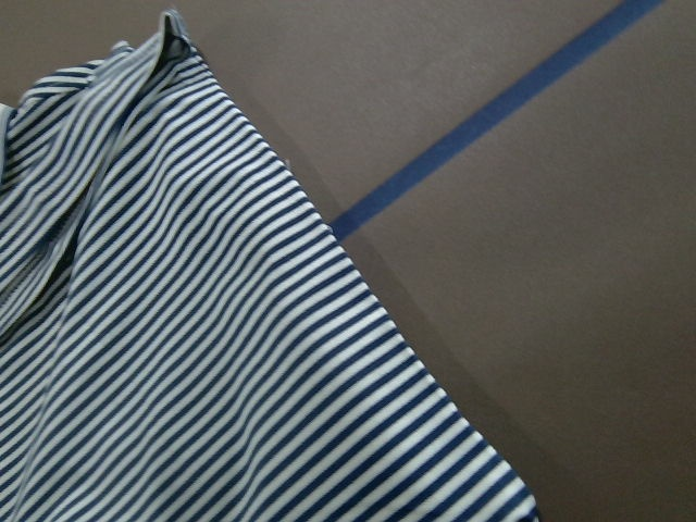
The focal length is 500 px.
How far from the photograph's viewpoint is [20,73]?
308 millimetres

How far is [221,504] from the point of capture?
0.202 metres

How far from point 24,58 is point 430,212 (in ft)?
0.909

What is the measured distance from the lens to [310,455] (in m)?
0.184

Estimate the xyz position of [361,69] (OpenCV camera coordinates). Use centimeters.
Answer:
(0.6, -8.6, 22.7)

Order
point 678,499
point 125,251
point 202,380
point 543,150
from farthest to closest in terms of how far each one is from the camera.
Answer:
point 125,251, point 202,380, point 543,150, point 678,499

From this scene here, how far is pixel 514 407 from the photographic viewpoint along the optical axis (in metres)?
0.180

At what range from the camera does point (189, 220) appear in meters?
0.225

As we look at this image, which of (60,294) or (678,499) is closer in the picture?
(678,499)

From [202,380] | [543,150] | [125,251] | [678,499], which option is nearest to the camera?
[678,499]

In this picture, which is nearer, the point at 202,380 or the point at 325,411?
the point at 325,411

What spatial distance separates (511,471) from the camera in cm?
16.6

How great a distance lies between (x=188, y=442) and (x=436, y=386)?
0.109 meters

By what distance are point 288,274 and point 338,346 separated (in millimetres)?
35

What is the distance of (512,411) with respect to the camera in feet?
0.590

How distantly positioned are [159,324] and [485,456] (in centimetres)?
14.8

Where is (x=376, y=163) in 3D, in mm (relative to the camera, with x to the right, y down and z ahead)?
(12, -41, 216)

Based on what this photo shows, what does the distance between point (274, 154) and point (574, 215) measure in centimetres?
12.4

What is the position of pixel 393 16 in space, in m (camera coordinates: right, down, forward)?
(0.020, -0.109, 0.226)

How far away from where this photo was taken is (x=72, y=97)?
271mm

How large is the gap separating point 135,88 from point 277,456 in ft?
0.611

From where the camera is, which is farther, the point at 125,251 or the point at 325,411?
the point at 125,251

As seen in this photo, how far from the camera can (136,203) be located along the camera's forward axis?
240mm
